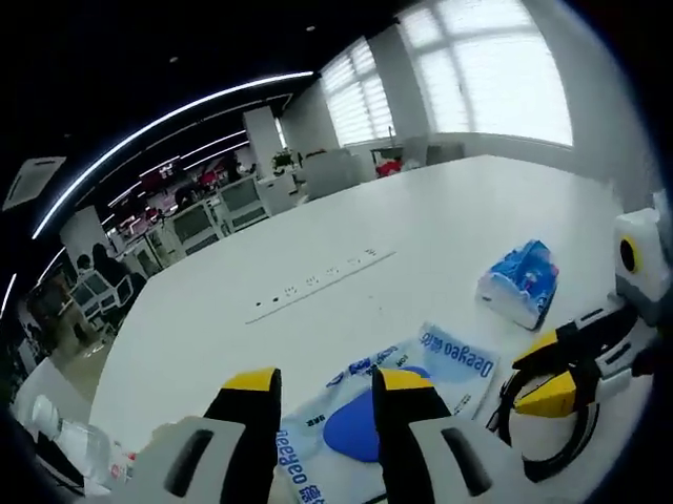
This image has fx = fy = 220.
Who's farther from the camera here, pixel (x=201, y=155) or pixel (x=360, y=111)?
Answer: pixel (x=201, y=155)
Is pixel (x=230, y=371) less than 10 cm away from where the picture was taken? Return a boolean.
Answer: false
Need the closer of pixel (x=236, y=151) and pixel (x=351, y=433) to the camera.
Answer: pixel (x=351, y=433)
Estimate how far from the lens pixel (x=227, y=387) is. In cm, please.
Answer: 7.7 cm
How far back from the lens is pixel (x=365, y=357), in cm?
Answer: 23.6 cm
